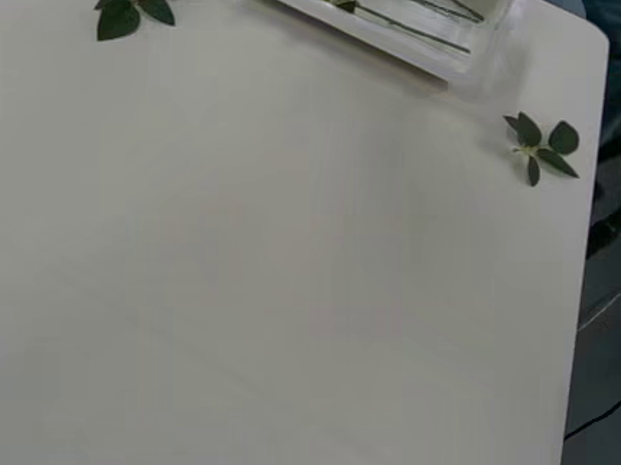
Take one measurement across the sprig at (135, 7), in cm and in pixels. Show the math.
Real size ≈ 8.9 cm
Edge pixels: (99, 1), (173, 14)
Apparent size = √((173 - 99)² + (14 - 1)²) = 75 px
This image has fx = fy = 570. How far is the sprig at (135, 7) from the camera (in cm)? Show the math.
Depth = focal length × real size / apparent size = 570 × 8.9 / 75 = 67.6 cm
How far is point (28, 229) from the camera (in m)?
0.477
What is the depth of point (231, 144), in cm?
59.3
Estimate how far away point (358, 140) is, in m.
0.642
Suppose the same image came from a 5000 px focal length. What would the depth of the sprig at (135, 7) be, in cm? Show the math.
Depth = focal length × real size / apparent size = 5000 × 8.9 / 75 = 593.3 cm
